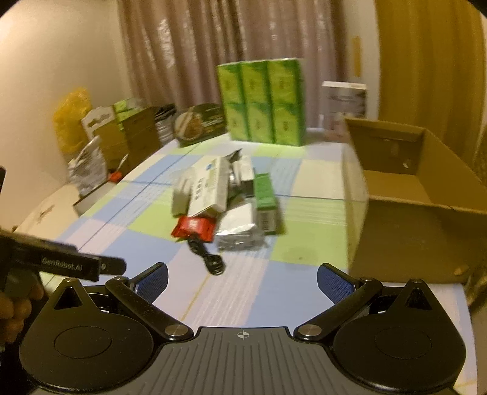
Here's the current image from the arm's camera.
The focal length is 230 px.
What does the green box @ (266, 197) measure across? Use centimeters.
3.1 centimeters.
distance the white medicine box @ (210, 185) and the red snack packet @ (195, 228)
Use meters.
0.079 meters.
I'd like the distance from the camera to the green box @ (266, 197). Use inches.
13.5 inches.
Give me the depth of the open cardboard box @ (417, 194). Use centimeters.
38.6 centimeters.
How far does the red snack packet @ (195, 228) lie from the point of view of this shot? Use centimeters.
36.1 centimeters.
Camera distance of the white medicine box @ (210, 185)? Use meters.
0.388 meters.
